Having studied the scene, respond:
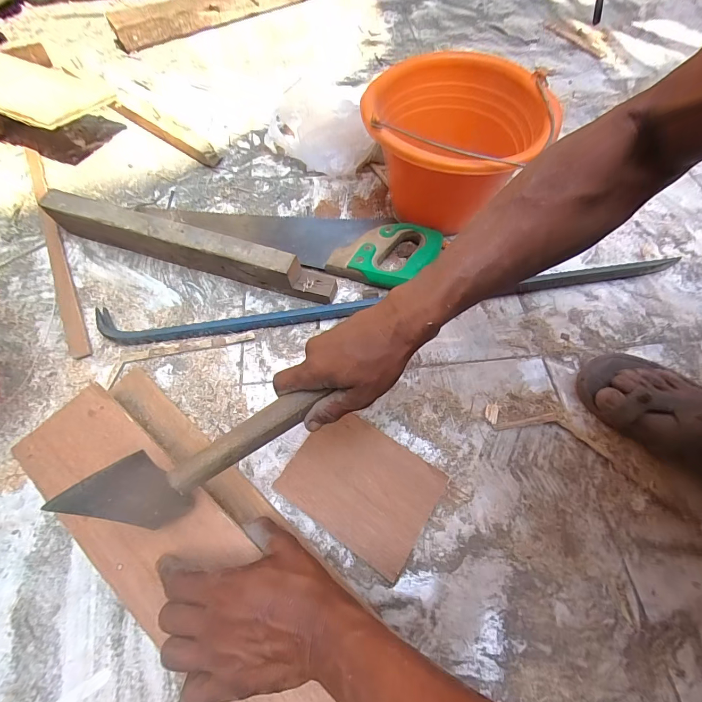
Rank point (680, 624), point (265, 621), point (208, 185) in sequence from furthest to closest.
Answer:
point (208, 185), point (680, 624), point (265, 621)

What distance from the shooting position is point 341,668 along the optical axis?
222 mm

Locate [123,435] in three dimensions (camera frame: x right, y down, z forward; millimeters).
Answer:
(-235, 87, 361)

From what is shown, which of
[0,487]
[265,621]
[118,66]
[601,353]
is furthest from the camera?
[118,66]

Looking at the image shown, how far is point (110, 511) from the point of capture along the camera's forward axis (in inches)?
10.28

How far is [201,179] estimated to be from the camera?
2.070 feet

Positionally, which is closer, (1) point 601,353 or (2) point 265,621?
(2) point 265,621

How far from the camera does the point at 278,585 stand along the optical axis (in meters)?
0.264

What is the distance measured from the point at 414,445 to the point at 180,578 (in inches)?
10.26

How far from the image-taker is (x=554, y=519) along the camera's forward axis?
376 millimetres

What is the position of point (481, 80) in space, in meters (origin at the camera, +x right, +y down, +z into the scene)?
(0.190, -0.397, 0.512)

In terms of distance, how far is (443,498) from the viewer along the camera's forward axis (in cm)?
38.8

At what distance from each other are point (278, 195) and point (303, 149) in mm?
89

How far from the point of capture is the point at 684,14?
835 millimetres

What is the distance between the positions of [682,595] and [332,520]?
0.352 metres

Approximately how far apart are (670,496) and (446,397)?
10.11 inches

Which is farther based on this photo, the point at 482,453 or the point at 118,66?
the point at 118,66

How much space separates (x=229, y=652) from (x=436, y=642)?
0.198 m

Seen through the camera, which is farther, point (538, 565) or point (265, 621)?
point (538, 565)

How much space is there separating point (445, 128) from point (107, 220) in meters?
0.533

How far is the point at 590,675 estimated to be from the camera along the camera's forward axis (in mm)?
318

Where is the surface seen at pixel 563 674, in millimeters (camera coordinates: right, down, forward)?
(194, 294, 318)

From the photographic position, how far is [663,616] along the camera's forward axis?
339 mm
